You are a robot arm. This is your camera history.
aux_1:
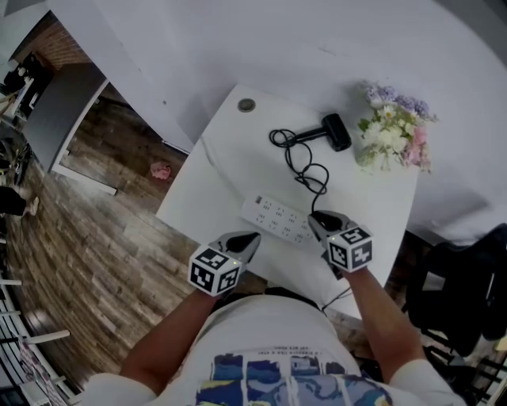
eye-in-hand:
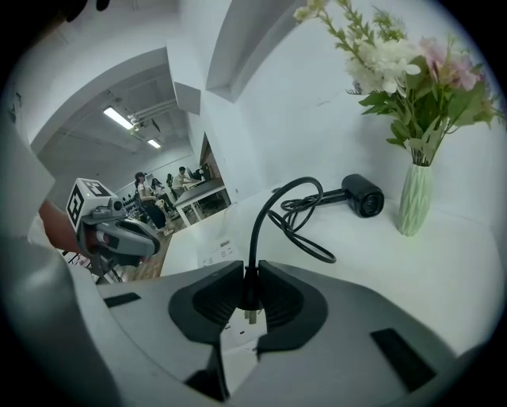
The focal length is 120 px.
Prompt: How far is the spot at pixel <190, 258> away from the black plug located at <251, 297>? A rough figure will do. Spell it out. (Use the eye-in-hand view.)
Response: twenty-eight centimetres

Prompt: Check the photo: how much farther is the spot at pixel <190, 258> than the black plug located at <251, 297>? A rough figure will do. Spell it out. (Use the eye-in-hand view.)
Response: twenty-one centimetres

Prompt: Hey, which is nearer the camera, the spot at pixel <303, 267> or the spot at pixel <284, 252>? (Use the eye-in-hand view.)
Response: the spot at pixel <303, 267>

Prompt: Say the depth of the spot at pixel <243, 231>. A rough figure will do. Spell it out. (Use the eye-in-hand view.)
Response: thirty-five centimetres

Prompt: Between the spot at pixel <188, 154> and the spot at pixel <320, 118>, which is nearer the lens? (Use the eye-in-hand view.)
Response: the spot at pixel <320, 118>

